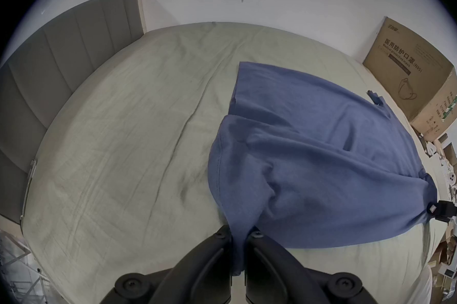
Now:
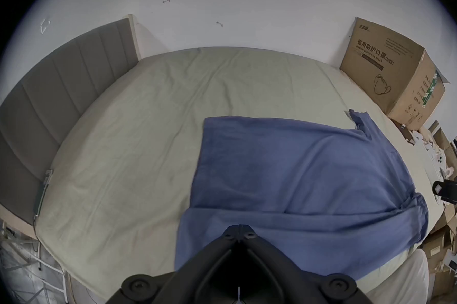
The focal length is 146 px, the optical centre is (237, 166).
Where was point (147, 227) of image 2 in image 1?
[150, 266]
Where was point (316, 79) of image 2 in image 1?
[347, 71]
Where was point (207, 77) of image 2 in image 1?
[228, 49]
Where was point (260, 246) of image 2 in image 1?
on the gripper
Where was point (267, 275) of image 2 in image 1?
on the gripper
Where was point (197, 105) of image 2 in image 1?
[219, 79]
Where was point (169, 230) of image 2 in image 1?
hidden
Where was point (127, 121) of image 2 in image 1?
[121, 96]
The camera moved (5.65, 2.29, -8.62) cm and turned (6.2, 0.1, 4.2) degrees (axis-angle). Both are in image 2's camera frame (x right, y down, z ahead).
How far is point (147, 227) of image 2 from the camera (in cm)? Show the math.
Same point in image 1: (150, 266)
Lens distortion: too large to triangulate
Depth ≈ 17.8 cm
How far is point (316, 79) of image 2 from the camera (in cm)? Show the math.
Same point in image 1: (347, 71)
Lens distortion: too large to triangulate
Depth ≈ 51.7 cm
